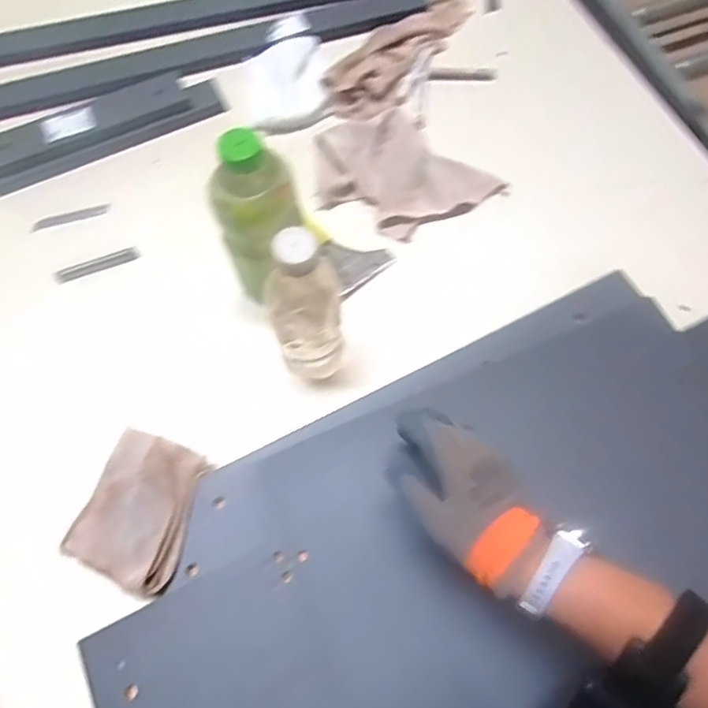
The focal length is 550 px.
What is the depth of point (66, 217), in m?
0.721
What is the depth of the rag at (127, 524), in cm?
55.8
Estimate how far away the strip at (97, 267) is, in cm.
70.7
